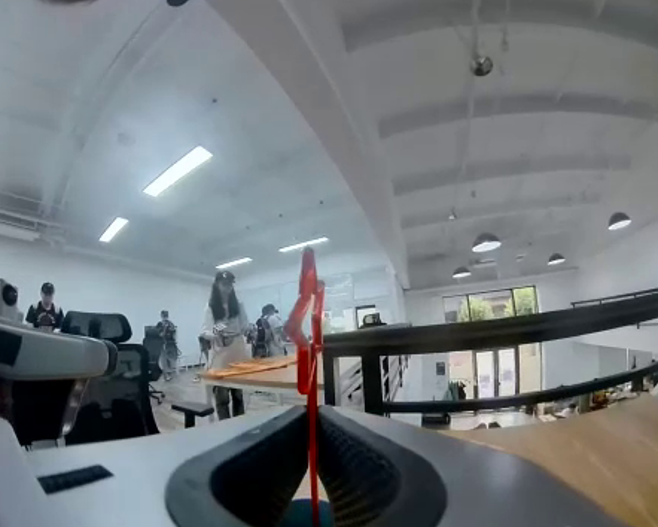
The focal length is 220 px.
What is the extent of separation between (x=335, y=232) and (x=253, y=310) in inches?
135.63

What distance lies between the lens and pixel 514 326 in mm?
571

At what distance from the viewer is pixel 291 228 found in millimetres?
6127

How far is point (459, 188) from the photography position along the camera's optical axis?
4.50 metres

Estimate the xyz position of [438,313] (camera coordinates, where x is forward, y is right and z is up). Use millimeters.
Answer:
(7354, 3865, -1675)

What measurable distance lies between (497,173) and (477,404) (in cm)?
497.8

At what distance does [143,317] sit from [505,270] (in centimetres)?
1045.2

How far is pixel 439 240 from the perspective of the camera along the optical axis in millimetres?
6776

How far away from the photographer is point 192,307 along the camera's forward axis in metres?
6.07

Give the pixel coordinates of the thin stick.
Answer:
(313, 439)

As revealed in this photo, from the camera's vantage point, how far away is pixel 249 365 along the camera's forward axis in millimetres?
1683

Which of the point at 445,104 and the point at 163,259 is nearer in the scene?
the point at 445,104

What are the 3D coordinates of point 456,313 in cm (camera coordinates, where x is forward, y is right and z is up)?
(714.3, 445.4, -163.7)

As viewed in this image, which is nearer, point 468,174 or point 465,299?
point 468,174

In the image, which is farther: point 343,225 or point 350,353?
point 343,225

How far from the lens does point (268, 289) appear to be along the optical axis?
6671 millimetres

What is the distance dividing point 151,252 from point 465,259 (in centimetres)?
983.2

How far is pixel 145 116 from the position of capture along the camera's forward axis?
219.4cm
